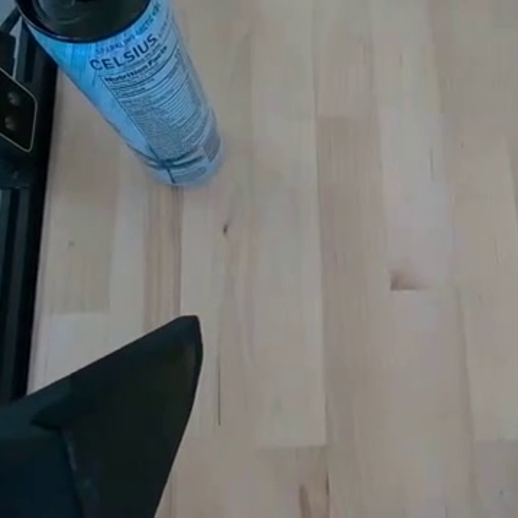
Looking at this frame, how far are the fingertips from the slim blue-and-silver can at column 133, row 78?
approx. 162 mm
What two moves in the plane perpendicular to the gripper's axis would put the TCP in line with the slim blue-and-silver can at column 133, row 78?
left: 94 mm and up: 58 mm
